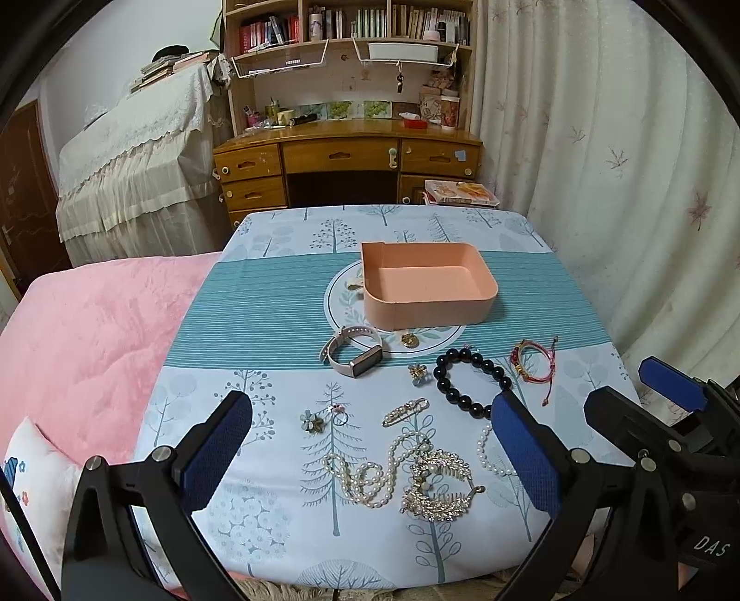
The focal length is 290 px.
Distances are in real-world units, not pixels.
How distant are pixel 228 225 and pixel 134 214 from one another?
0.569 metres

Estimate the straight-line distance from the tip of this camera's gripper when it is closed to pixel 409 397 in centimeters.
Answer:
17.7

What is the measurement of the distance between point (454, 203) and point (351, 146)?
0.489 m

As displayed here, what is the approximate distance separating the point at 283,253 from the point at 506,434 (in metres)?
0.466

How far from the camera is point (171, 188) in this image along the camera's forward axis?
3.307ft

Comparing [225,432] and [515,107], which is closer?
[225,432]

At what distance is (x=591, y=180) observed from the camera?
0.402 metres

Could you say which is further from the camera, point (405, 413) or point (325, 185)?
point (325, 185)

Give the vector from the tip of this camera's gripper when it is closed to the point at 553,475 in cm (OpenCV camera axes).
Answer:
(5.3, 1.1, -7.2)

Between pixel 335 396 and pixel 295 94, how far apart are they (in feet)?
5.456

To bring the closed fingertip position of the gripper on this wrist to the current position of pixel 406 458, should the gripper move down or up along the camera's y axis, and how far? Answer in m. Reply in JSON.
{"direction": "down", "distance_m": 0.104}

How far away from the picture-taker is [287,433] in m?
0.264

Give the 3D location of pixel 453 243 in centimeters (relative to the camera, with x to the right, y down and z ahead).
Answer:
(13.1, -10.7, 41.5)

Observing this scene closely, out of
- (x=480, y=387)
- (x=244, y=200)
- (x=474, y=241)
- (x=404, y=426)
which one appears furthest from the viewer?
(x=244, y=200)

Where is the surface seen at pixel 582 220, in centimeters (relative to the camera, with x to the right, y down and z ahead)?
(45.9, -20.1, 45.9)

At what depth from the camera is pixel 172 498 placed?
0.155ft

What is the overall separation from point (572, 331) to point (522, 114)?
2.763 feet

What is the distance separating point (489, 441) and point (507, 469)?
38 millimetres

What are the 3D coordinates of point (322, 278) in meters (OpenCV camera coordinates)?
(-0.070, -0.055, 0.431)

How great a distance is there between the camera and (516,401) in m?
0.096

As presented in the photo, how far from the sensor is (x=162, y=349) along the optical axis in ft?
1.611

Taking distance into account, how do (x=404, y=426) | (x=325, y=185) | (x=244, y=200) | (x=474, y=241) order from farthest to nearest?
(x=325, y=185) → (x=244, y=200) → (x=474, y=241) → (x=404, y=426)

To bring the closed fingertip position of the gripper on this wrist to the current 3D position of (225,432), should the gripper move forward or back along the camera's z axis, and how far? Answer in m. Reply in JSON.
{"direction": "back", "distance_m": 0.046}

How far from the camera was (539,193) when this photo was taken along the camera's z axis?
2.110 feet

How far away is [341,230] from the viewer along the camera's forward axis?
52.9cm

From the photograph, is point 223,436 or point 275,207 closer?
point 223,436

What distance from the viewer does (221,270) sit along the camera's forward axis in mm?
456
